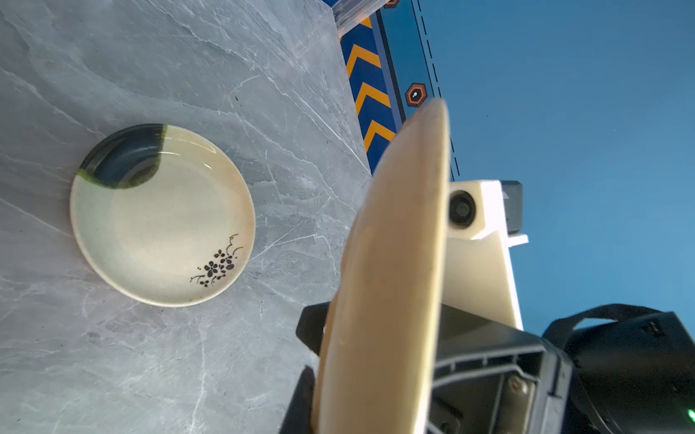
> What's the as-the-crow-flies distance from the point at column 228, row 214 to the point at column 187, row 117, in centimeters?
The distance is about 10.2 centimeters.
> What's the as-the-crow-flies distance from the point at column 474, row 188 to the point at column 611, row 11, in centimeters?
The distance is about 50.0 centimeters.
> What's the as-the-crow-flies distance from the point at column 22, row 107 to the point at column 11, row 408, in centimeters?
The distance is about 18.3 centimeters.
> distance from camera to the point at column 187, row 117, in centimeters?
Around 28.2 centimeters.
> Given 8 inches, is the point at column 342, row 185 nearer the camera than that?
No
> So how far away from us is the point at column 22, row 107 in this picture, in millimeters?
Maybe 182 millimeters.
